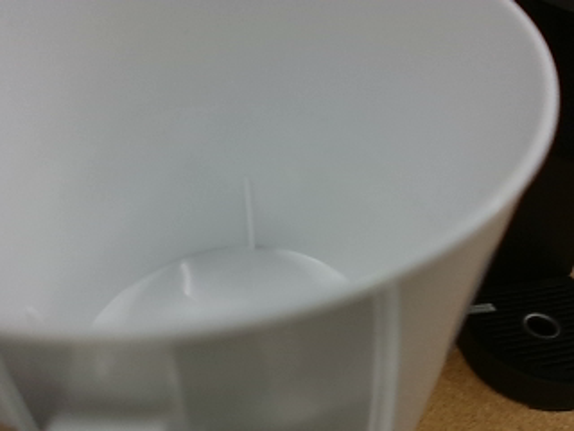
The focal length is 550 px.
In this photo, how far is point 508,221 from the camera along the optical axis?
43.3 cm

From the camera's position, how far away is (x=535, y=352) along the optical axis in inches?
16.29

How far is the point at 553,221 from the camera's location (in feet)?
1.478

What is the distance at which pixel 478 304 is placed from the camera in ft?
1.498

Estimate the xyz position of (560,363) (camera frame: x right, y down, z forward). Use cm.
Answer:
(19.4, 10.9, 40.6)

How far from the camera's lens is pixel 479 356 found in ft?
1.385

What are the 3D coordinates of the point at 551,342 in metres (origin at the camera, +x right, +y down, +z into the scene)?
(0.195, 0.097, 0.423)

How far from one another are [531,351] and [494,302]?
0.054 m

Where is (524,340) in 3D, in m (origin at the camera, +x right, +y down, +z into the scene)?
(0.175, 0.096, 0.424)

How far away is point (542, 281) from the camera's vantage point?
48.4 centimetres

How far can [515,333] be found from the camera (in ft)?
1.410

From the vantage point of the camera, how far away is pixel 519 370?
0.399 m

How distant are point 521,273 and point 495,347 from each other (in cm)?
8.6

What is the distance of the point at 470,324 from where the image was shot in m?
0.438
